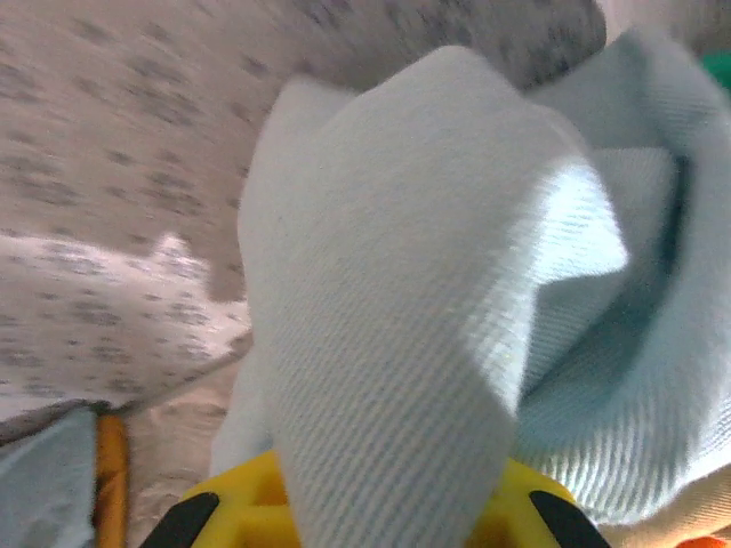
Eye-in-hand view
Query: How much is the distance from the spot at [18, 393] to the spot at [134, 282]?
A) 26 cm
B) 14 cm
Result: A
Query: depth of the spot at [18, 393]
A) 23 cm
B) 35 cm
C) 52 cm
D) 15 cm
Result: C
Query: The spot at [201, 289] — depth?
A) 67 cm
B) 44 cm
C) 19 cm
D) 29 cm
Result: B
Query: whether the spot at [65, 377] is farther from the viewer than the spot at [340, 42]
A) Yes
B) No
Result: A
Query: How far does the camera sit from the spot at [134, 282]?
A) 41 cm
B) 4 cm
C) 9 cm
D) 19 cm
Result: A
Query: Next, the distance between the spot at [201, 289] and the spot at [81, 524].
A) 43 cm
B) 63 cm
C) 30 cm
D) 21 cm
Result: C
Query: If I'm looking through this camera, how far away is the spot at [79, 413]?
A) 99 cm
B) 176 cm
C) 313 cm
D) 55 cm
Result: D
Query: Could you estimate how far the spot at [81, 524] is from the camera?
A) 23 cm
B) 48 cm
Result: B
